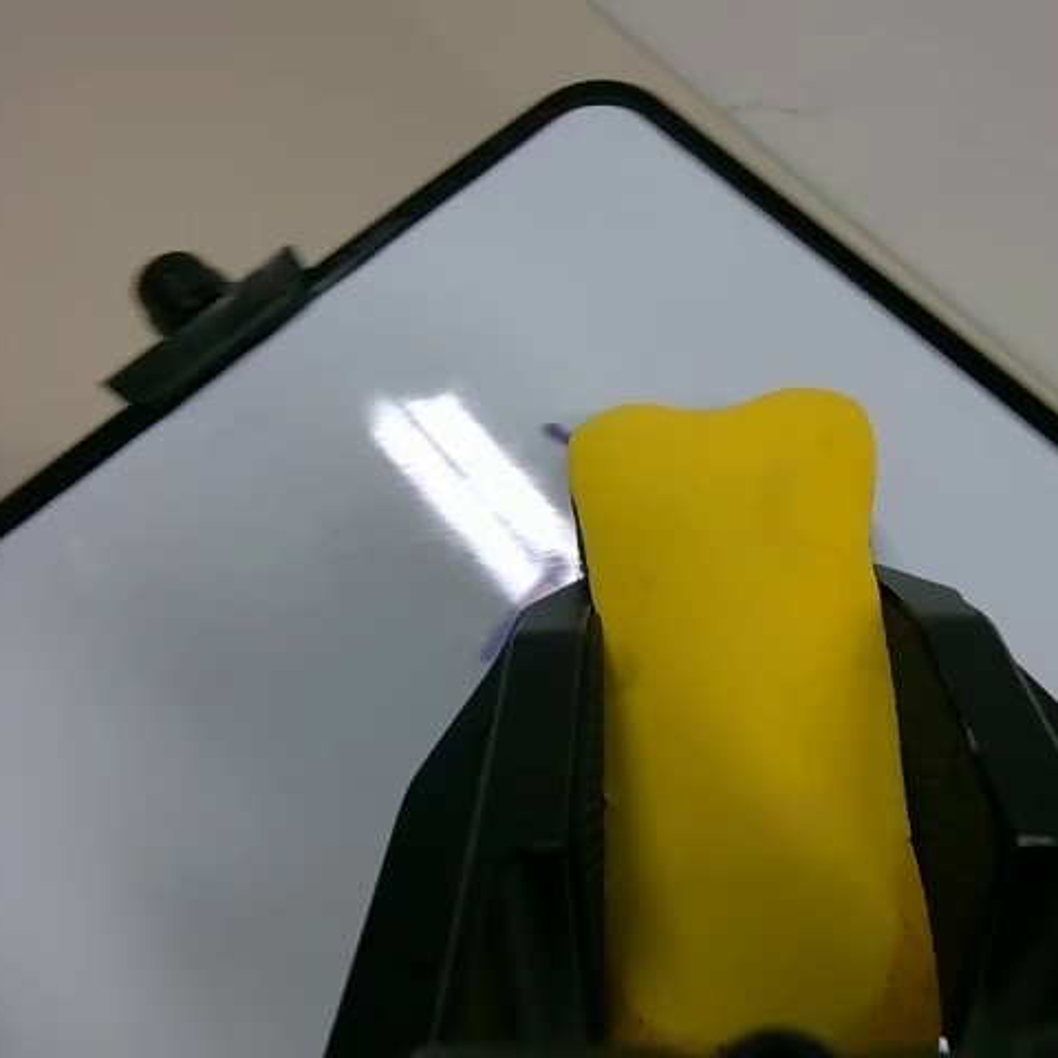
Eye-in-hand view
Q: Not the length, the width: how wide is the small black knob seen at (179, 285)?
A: 0.011 m
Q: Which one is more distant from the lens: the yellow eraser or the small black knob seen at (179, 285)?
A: the small black knob
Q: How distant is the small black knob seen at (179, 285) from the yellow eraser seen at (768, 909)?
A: 0.116 m
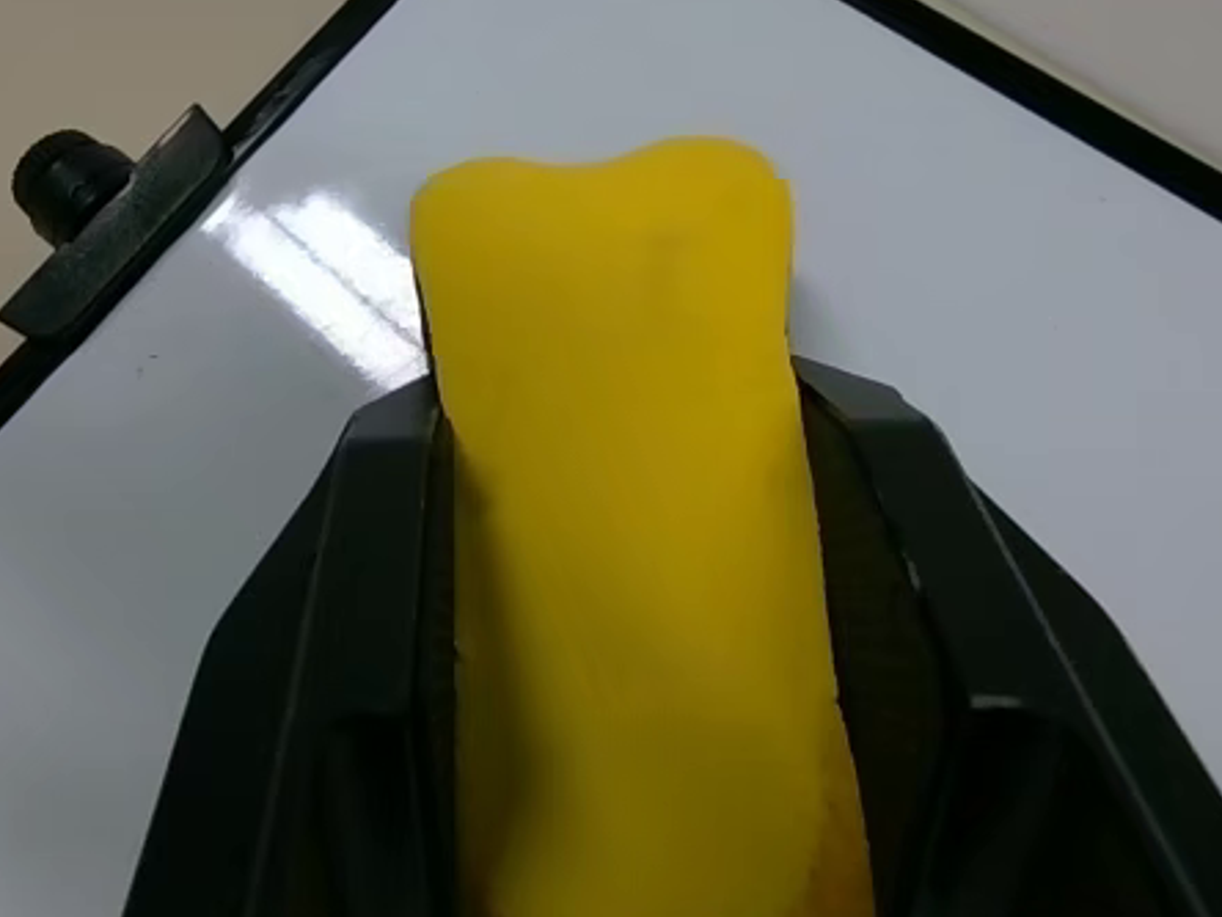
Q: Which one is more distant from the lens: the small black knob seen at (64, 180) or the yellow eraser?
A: the small black knob
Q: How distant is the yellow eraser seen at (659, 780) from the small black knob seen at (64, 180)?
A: 0.090 m
